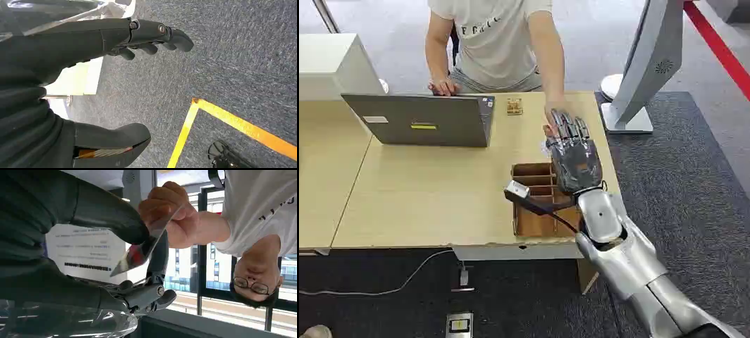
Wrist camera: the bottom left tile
[INFO] 3D dist the spot at <219, 185> to the spot at <137, 278>: 9.5 feet
[INFO] depth of the spot at <137, 278>: 11.9 feet
[INFO] the spot at <52, 255>–the spot at <256, 329> distance: 17.0 feet
[INFO] the spot at <139, 275> camera depth: 12.1 feet
[INFO] the spot at <219, 185> camera distance: 3.3 feet
[INFO] camera-to-spot at <256, 329> distance: 9.0 feet
[INFO] distance camera to the spot at <52, 255>: 14.2 feet
